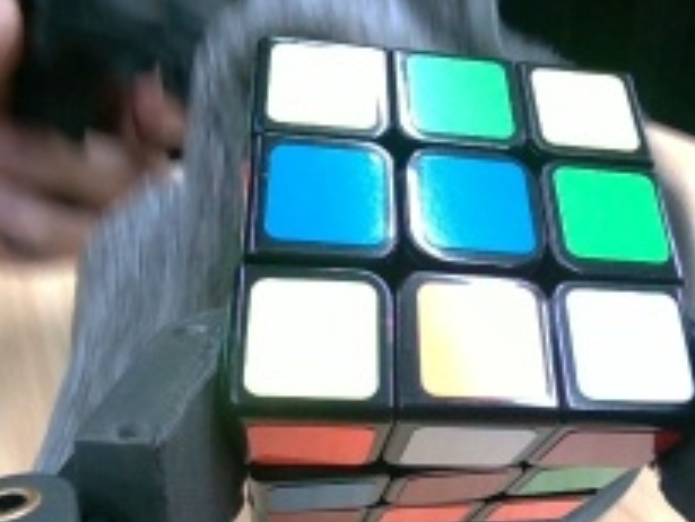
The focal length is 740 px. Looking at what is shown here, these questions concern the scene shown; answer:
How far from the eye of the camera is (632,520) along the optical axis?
0.25 m

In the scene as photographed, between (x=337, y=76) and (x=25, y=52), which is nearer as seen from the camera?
(x=337, y=76)

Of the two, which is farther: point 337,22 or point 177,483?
point 337,22

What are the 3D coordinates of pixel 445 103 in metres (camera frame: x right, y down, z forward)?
(0.014, -0.022, 0.104)

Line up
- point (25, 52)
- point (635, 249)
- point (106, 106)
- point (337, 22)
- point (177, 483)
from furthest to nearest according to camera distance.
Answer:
point (106, 106) > point (25, 52) > point (337, 22) > point (635, 249) > point (177, 483)

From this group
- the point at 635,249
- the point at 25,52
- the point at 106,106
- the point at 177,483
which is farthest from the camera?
the point at 106,106

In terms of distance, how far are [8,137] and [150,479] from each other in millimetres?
195

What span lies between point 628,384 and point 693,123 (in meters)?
1.53

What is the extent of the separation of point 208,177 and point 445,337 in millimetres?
101

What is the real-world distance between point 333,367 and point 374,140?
3.2 centimetres

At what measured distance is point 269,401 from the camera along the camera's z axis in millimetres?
78

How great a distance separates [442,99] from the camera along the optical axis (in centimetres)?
10.5

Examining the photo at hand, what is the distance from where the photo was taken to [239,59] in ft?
0.55

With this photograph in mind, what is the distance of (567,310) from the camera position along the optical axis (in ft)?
0.29

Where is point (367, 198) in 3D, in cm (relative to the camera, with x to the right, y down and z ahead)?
(0.3, -0.8, 9.3)

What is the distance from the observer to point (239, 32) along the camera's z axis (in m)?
0.17

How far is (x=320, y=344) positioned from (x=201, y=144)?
0.10m

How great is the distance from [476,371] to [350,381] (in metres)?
0.01

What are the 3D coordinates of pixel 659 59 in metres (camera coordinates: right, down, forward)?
(0.625, -0.402, 1.465)

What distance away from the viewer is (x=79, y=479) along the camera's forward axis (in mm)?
67

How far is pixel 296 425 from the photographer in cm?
7.9

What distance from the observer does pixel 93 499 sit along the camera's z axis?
67 mm

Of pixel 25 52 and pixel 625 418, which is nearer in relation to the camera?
pixel 625 418
